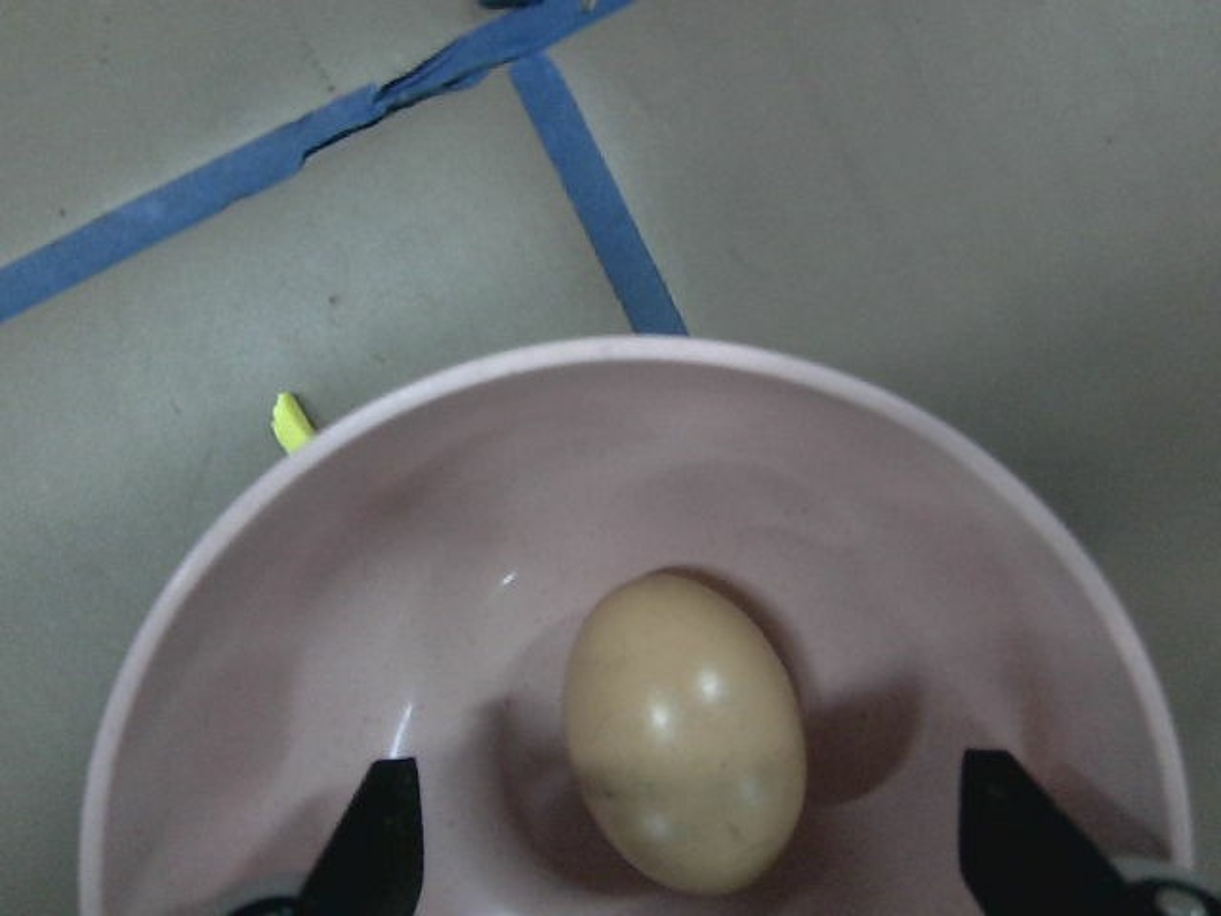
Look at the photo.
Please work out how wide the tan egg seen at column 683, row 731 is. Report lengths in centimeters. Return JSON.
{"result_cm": 5.4}
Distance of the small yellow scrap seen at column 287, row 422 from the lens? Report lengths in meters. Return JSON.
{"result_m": 0.182}
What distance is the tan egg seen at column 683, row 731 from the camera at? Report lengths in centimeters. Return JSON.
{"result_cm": 15.4}
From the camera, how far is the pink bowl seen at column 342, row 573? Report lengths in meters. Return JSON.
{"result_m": 0.155}
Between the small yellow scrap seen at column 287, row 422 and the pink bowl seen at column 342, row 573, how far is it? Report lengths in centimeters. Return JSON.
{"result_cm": 4.4}
